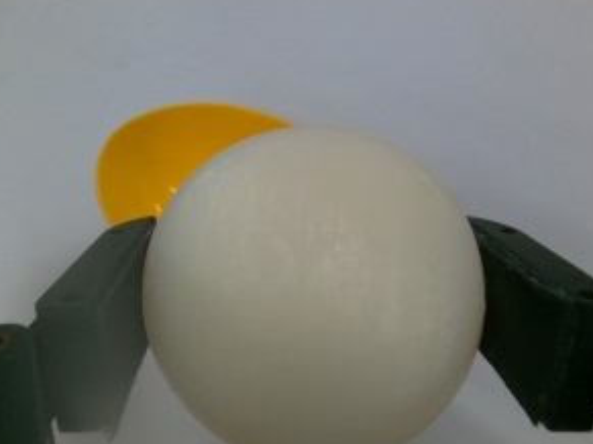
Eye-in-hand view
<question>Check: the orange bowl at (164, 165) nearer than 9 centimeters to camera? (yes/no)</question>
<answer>no</answer>
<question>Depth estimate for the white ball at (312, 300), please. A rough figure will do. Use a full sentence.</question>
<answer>The white ball at (312, 300) sits 7 centimeters from the camera.</answer>
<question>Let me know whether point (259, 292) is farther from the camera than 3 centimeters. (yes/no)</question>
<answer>yes</answer>
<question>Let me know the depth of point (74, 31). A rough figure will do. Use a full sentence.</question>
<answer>Point (74, 31) lies at roughly 29 centimeters from the camera.</answer>
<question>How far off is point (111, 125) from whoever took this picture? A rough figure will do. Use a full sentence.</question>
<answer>From the lens, point (111, 125) is about 25 centimeters away.</answer>
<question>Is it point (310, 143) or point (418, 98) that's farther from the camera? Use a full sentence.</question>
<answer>When point (310, 143) and point (418, 98) are compared by camera distance, the farther is point (418, 98).</answer>
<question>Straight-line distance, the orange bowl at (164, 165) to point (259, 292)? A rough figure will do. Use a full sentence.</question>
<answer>Taking depth into account, the orange bowl at (164, 165) and point (259, 292) are 13 centimeters apart.</answer>
